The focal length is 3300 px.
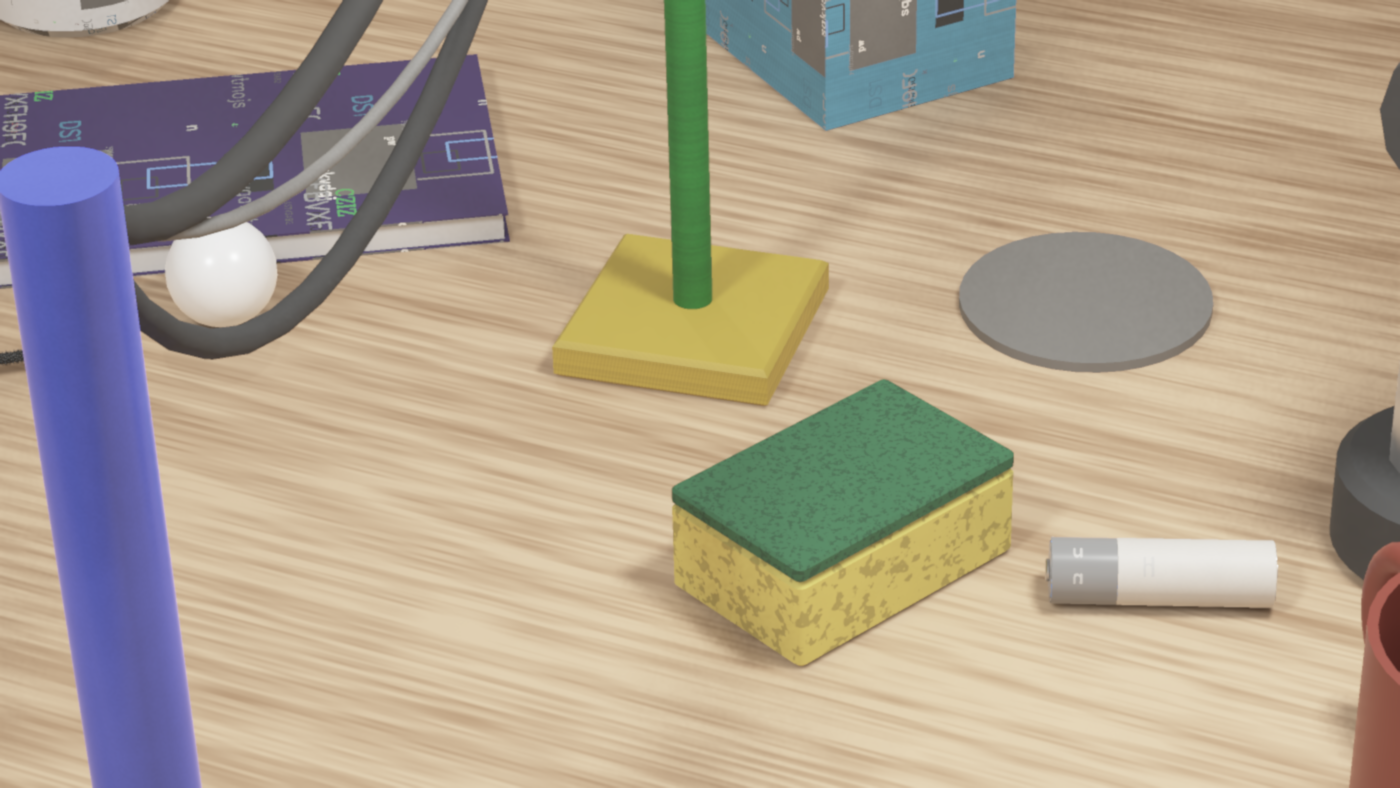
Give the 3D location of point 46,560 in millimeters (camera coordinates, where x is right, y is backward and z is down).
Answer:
(-212, -1072, 54)

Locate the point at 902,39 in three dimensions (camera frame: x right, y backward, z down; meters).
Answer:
(0.080, -1.300, -0.140)

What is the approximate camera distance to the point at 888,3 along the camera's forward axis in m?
1.29

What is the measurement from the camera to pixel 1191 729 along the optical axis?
98.6cm

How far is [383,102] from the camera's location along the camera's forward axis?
0.85 meters

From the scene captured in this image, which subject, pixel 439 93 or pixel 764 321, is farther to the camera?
pixel 764 321

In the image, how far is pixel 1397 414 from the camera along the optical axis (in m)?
1.03

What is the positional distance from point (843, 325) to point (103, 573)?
1.638ft

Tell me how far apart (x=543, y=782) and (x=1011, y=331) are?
286 millimetres

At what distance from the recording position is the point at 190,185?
2.455 feet

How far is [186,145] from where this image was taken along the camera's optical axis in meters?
1.28

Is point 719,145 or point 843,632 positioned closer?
point 843,632

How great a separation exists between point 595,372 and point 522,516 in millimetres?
83

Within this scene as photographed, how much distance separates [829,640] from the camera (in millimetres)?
1017

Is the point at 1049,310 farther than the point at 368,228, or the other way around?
the point at 1049,310

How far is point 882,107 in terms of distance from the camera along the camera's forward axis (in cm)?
131.2

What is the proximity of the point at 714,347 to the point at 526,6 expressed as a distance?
12.19 inches
